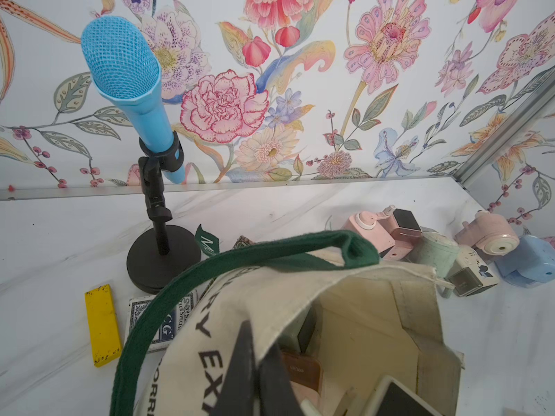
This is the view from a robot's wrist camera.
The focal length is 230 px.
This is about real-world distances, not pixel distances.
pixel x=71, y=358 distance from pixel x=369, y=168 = 67.2 centimetres
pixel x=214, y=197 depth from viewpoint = 46.7 centimetres
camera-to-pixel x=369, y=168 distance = 63.8 centimetres
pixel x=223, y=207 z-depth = 45.8 centimetres
